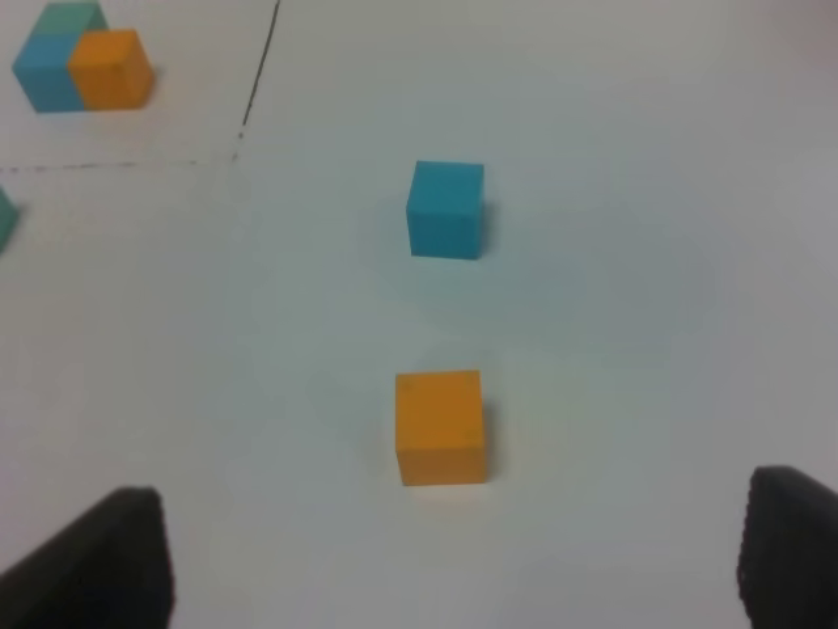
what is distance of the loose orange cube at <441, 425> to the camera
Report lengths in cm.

About 36.3 cm from the camera.

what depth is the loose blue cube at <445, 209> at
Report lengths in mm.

445 mm, roughly.

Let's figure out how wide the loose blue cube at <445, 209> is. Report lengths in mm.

About 43 mm across.

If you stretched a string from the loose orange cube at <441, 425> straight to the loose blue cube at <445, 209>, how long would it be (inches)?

It comes to 5.4 in.

